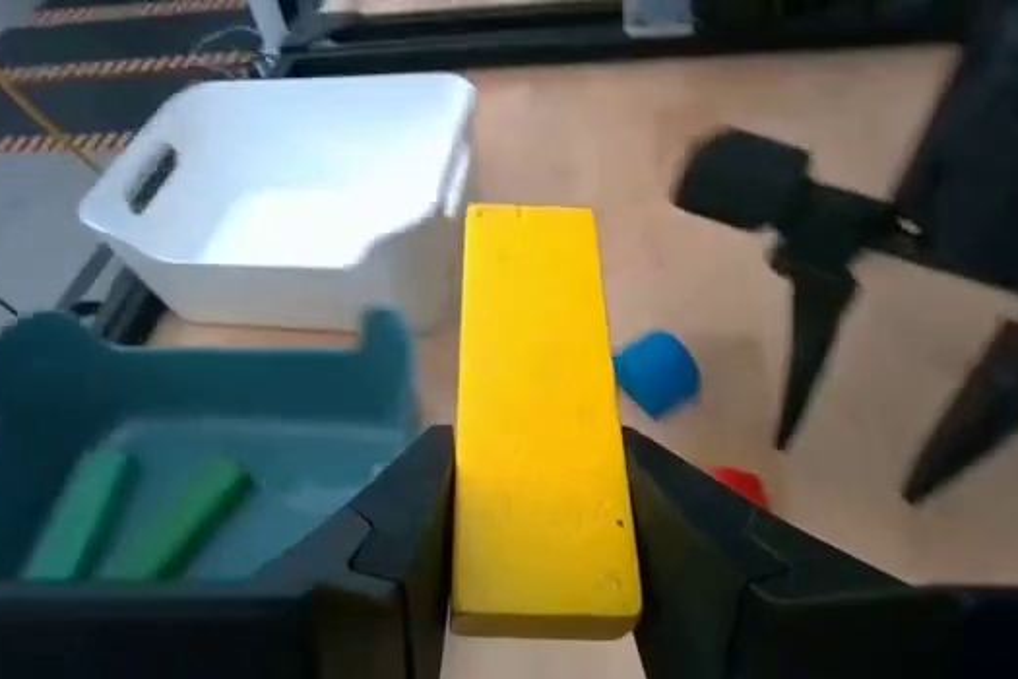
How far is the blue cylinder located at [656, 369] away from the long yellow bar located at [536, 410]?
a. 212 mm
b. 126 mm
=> a
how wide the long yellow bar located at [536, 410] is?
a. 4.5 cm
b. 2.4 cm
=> b
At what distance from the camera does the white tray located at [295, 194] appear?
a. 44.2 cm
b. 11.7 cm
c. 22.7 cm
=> a
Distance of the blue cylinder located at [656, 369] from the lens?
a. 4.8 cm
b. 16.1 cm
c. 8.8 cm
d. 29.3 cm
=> d
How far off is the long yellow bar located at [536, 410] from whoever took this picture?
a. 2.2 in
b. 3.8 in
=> b
